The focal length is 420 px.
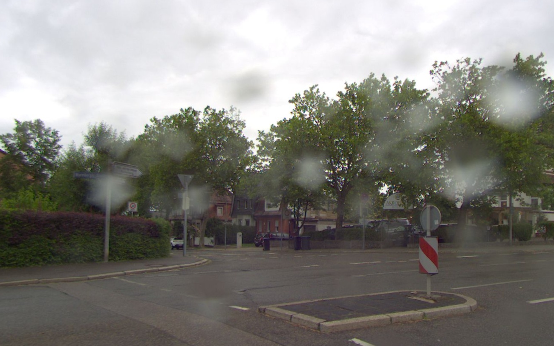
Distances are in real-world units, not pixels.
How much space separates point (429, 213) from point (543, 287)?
18.5 m

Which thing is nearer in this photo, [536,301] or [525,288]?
[536,301]

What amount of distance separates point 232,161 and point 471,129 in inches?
1099

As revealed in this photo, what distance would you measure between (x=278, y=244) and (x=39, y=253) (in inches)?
1199

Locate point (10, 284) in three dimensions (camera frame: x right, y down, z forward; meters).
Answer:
(-6.47, 2.61, 10.09)

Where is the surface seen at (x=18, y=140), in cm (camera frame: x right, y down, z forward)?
(-1923, -232, 3154)

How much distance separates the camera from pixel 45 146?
34.0 m

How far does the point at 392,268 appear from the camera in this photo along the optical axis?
7000mm

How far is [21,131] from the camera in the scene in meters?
32.3

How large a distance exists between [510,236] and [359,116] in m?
12.5

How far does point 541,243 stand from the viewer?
26.6m

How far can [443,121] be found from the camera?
24422mm

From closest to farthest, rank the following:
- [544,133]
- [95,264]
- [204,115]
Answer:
[95,264] < [544,133] < [204,115]

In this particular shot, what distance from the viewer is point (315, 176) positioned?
101 ft

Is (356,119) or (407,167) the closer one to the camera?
(407,167)

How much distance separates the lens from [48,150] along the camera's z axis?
32.4 metres

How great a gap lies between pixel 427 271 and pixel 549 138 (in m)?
18.6

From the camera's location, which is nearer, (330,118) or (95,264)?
(95,264)

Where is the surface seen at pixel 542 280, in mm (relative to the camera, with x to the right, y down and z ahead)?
(6159, 2401, 9555)

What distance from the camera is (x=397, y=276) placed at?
696 cm

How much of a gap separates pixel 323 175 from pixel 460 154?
13183 millimetres

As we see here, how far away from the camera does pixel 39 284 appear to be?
10.3m

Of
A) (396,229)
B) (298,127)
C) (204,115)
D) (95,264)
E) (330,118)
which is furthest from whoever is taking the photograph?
(204,115)
